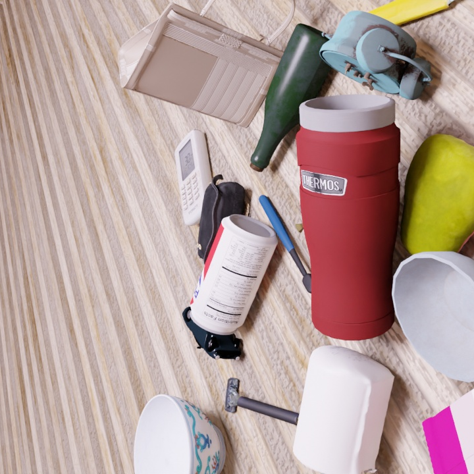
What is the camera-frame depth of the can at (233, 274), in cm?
72.2
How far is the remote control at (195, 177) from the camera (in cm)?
87.3
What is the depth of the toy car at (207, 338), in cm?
76.9
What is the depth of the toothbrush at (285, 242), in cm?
69.1
